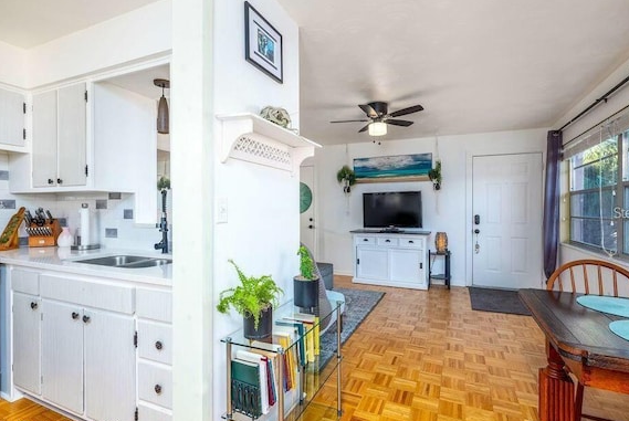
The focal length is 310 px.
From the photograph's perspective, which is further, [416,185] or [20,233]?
[416,185]

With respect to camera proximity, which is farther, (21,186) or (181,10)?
(21,186)

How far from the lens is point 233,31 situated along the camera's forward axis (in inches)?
53.7

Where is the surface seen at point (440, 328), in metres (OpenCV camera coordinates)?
(1.27, 1.18, 3.01)

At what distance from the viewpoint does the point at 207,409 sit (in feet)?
3.98

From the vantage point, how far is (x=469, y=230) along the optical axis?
463 centimetres

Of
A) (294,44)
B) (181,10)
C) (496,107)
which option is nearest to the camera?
(181,10)

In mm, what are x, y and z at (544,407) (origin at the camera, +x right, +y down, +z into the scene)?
(1095, 935, 1409)

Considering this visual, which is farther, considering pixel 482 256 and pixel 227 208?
pixel 482 256

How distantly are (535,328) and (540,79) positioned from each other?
93.6 inches

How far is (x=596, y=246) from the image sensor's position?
9.62ft

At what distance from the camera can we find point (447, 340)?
2736 mm

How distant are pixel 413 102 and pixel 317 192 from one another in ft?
8.80

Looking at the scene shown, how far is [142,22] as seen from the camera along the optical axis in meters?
1.79

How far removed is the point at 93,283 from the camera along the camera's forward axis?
158 centimetres

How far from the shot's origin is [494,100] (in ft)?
10.4

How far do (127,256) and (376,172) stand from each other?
3.91m

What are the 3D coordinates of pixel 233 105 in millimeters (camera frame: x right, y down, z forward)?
(-354, -464, 1370)

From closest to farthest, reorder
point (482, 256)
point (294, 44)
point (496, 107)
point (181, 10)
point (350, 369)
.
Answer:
point (181, 10) → point (294, 44) → point (350, 369) → point (496, 107) → point (482, 256)

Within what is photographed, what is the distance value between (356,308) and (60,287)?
2780mm

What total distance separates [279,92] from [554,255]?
3802 mm

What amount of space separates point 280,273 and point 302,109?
235 centimetres

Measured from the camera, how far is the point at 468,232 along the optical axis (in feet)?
15.2
